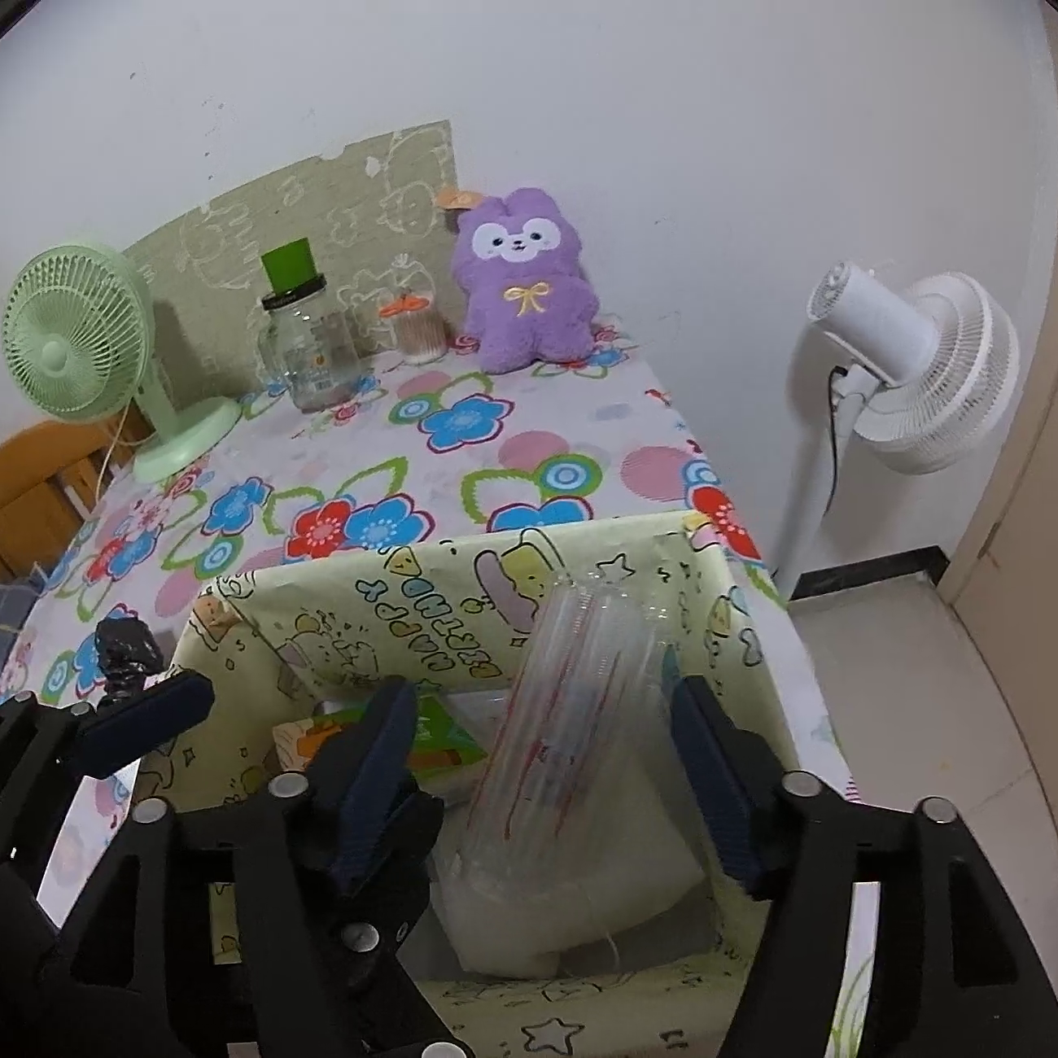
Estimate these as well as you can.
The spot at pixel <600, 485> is 0 cm above the table.
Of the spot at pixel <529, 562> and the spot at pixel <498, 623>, the spot at pixel <529, 562> is higher.
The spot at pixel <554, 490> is 0 cm above the table.
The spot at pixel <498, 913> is 4 cm above the table.
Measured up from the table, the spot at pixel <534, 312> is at 6 cm.
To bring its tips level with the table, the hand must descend 9 cm.
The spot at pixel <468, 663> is 4 cm above the table.
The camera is 21 cm above the table.
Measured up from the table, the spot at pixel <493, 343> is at 3 cm.
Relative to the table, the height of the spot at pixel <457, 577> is 9 cm.
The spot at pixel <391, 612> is 8 cm above the table.
